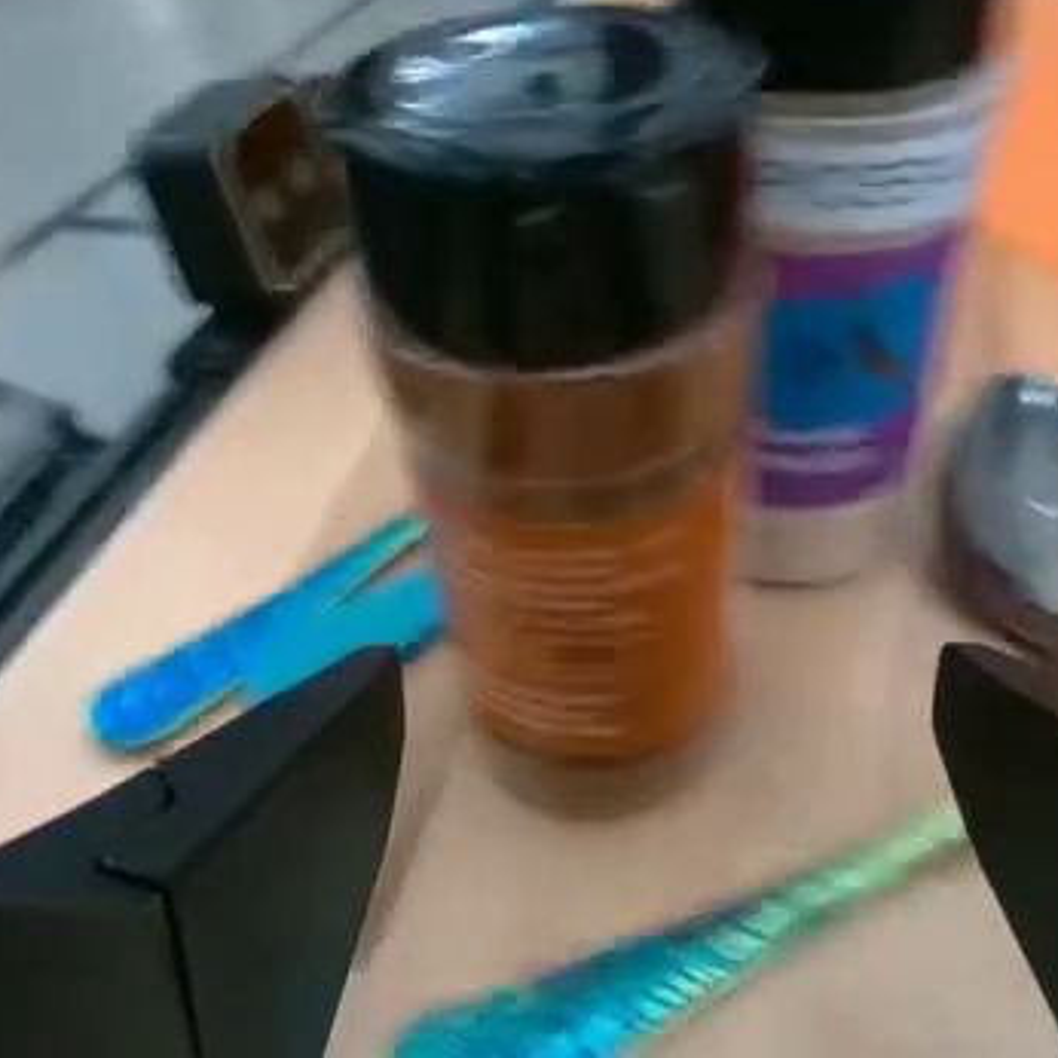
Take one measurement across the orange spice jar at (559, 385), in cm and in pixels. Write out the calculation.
True size ≈ 4.0 cm
Edge pixels: (389, 385), (744, 385)
Size in pixels = 744 - 389 = 355 px
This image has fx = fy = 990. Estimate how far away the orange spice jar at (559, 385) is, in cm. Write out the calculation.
Depth = focal length × true size / size in pixels = 990 × 4.0 / 355 = 11.2 cm
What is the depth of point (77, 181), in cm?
233.0
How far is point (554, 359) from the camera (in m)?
0.098
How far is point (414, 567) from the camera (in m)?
0.187
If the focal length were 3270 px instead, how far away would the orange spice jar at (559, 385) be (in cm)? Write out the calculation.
Depth = focal length × true size / size in pixels = 3270 × 4.0 / 355 = 36.8 cm
